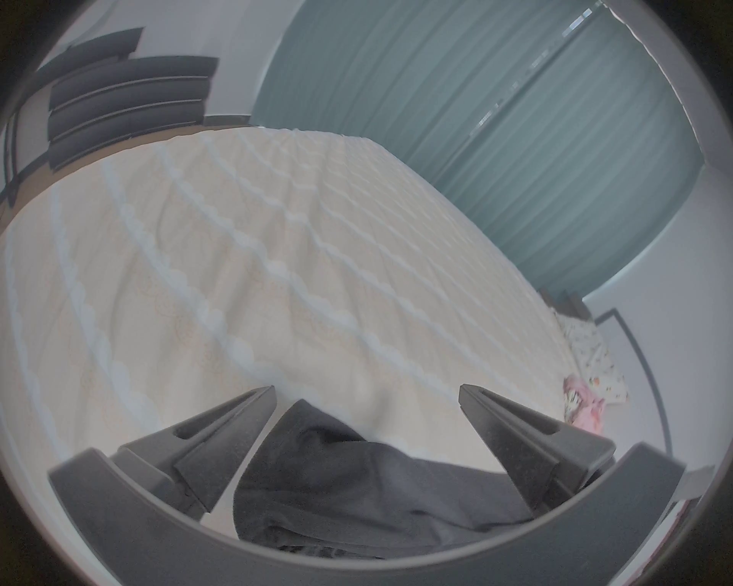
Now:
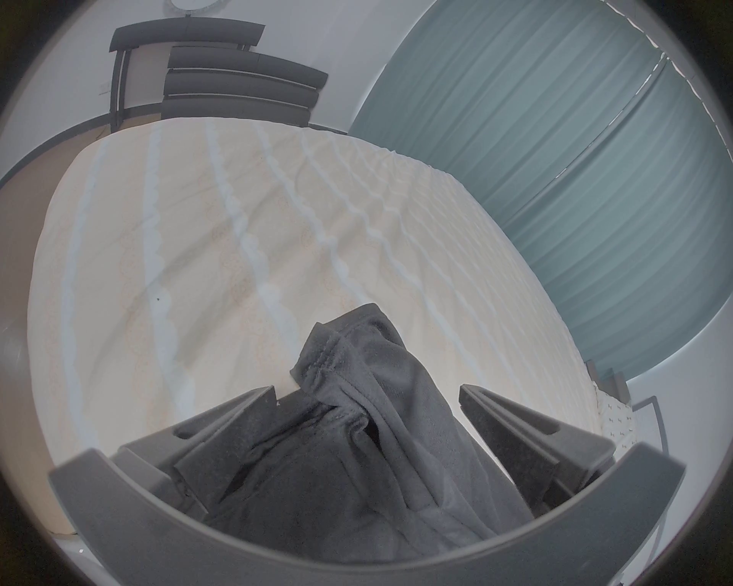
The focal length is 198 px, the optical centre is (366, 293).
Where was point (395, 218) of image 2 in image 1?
[304, 227]
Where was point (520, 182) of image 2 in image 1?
[443, 132]
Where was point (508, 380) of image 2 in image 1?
[476, 373]
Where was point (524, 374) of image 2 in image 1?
[490, 352]
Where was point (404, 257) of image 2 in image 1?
[326, 284]
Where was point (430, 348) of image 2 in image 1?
[384, 399]
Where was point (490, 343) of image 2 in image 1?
[449, 344]
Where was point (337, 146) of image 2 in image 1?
[217, 147]
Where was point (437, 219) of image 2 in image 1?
[360, 202]
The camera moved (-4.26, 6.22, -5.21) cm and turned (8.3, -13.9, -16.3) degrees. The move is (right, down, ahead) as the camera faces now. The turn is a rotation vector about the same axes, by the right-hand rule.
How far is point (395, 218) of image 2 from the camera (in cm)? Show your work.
In image 1: (304, 227)
Lens distortion: small
Without the rotation = (304, 227) rotated by (-8.3, 13.9, 16.3) degrees = (370, 252)
Disparity in y = 252 - 218 = 34 px
Pixels from centre = 252 - 293 = -41 px
Depth = (focal length * move down - pixels from centre * move ahead) / disparity = (198 * 6.22 - (-41) * (-5.21)) / 34 = (1231.56 - 213.61) / 34 = 1017.95 / 34 = 29.9 cm
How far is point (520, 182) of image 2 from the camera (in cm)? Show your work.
In image 1: (443, 132)
Lens distortion: too large to triangulate
Estimated depth ≈ 97.3 cm
